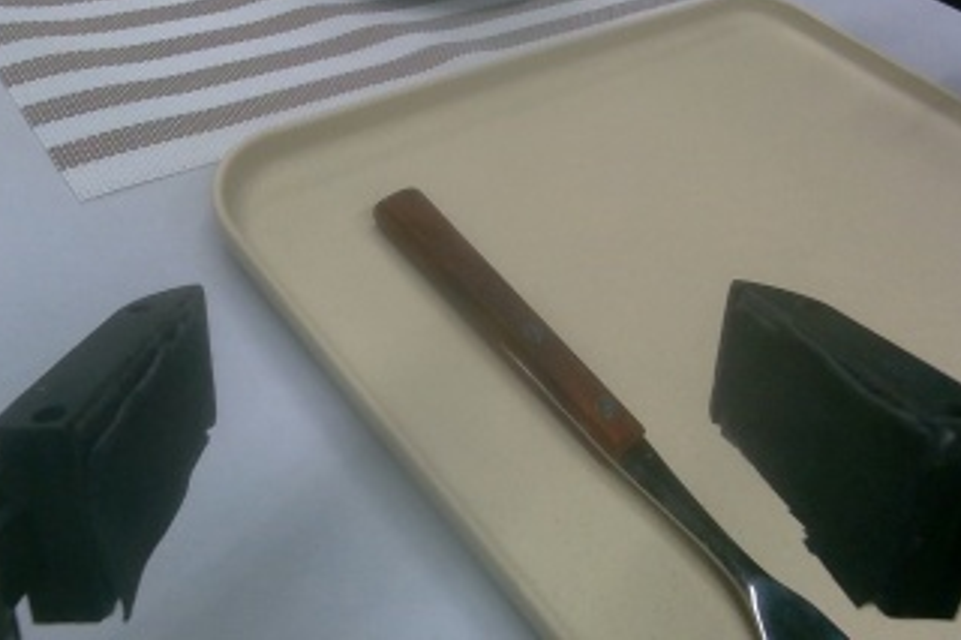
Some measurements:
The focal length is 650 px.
[INFO] est. length of the brown wooden handle at pixel [415, 226]: 9.8 centimeters.
[INFO] distance from the brown wooden handle at pixel [415, 226] to the beige tray at pixel [698, 151]: 15.1 centimeters.
[INFO] the brown wooden handle at pixel [415, 226] width (real): 1.5 centimeters.
[INFO] the beige tray at pixel [698, 151] or the brown wooden handle at pixel [415, 226] farther away: The beige tray.
